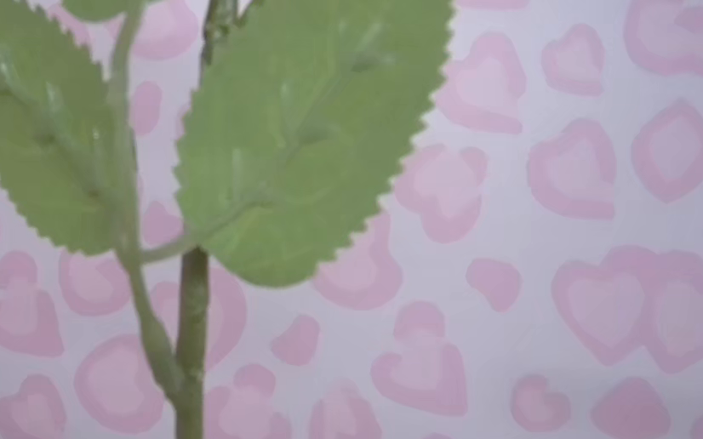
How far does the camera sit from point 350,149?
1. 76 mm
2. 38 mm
1
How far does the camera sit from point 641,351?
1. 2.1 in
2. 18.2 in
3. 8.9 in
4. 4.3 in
2
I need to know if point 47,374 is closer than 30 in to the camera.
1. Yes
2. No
1
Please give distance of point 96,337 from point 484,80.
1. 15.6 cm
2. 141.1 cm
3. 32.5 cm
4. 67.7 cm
3
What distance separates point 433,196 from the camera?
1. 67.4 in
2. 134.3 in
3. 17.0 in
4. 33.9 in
3
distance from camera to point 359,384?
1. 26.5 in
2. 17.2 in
2
